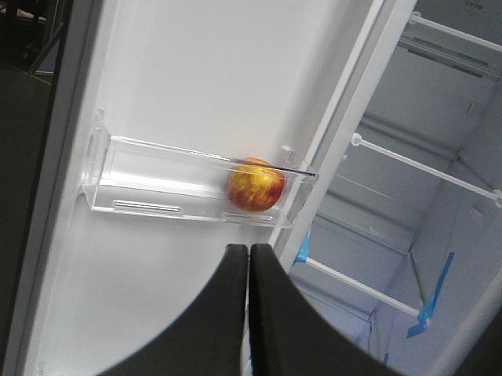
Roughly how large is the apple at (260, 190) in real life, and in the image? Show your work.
Actual size ≈ 7.1 cm
Edges: (232, 171), (277, 201)
Size in pixels = √((277 − 232)² + (201 − 171)²) = 54 px
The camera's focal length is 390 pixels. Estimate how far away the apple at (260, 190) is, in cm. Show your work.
Depth = focal length × actual size / size in pixels = 390 × 7.1 / 54 = 51.3 cm
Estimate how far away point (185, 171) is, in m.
0.51
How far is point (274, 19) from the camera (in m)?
0.49
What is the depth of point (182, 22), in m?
0.44
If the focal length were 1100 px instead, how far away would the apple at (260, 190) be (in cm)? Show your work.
Depth = focal length × actual size / size in pixels = 1100 × 7.1 / 54 = 144.6 cm
